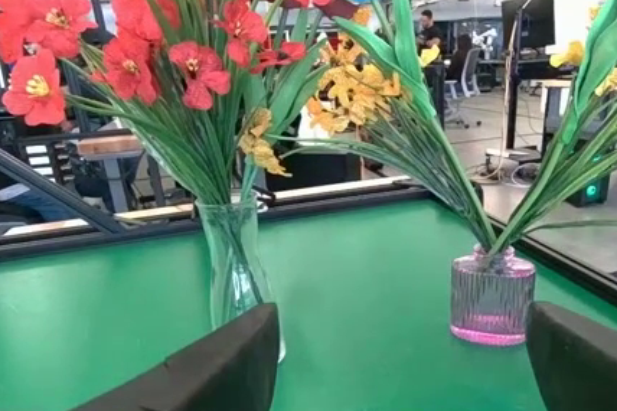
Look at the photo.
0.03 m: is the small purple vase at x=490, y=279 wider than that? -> yes
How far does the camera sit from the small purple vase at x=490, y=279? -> Maybe 380 mm.
